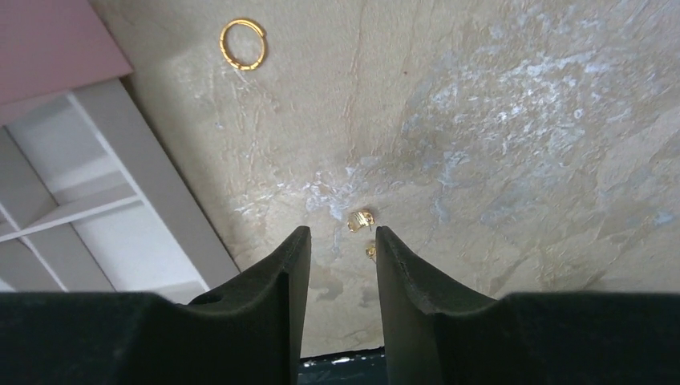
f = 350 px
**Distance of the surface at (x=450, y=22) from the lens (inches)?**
It's 5.6 in away.

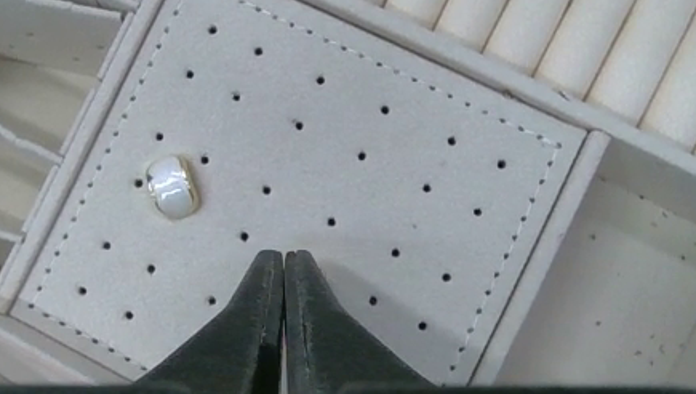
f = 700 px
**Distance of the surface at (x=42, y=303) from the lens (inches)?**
It's 6.2 in away.

